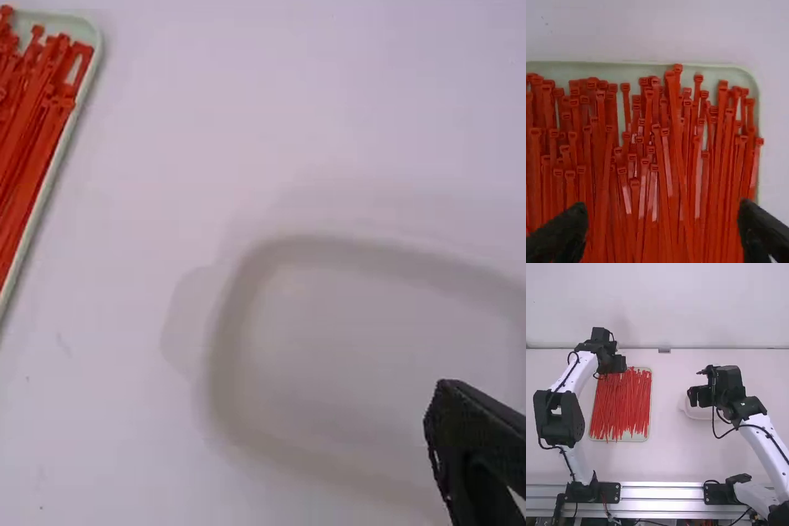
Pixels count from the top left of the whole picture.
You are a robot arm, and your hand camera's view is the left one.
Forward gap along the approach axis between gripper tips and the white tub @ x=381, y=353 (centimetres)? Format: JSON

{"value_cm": 16.0}

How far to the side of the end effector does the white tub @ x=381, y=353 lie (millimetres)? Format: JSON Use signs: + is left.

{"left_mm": -110}

